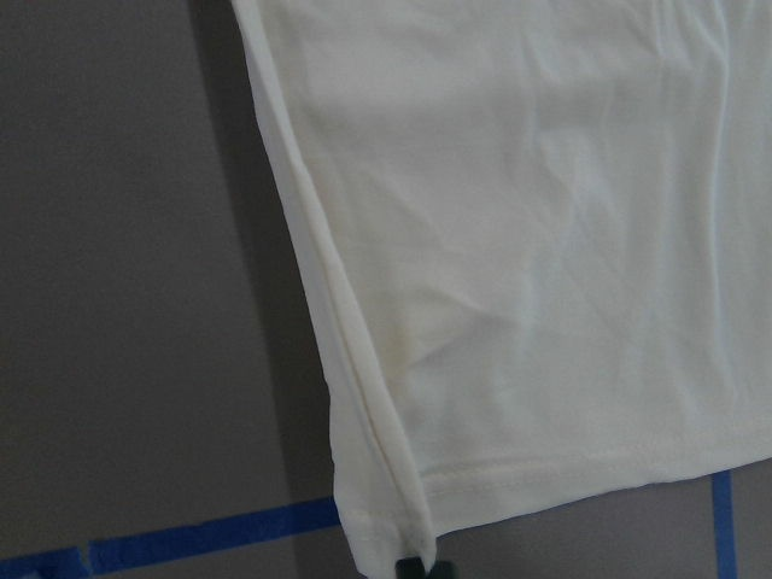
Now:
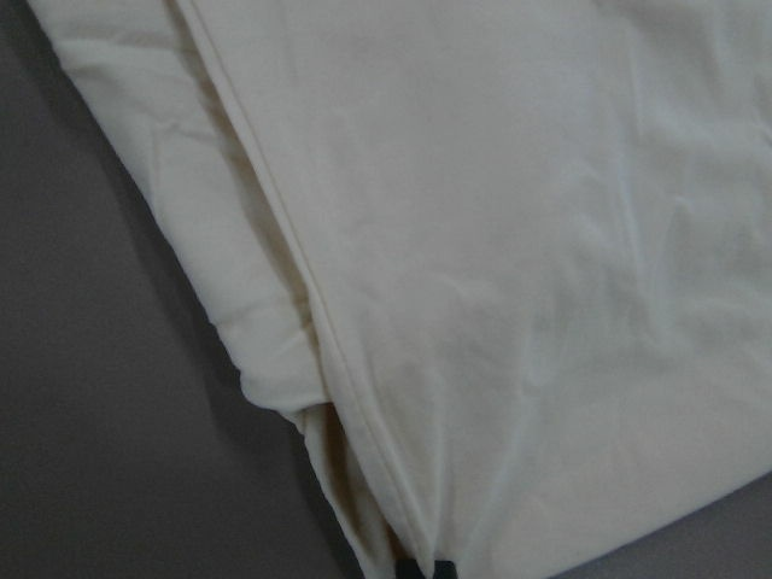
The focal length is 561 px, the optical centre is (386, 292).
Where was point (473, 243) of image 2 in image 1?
out of view
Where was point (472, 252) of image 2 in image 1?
out of view
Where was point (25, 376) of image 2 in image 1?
out of view
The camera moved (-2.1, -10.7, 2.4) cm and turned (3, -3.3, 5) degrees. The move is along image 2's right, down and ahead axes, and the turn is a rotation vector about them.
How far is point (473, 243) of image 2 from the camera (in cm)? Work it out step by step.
Match in image 1: out of view, so can't triangulate
Depth: about 17.7 cm
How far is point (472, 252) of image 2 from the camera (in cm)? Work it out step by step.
Match in image 1: out of view, so can't triangulate
Depth: about 17.6 cm
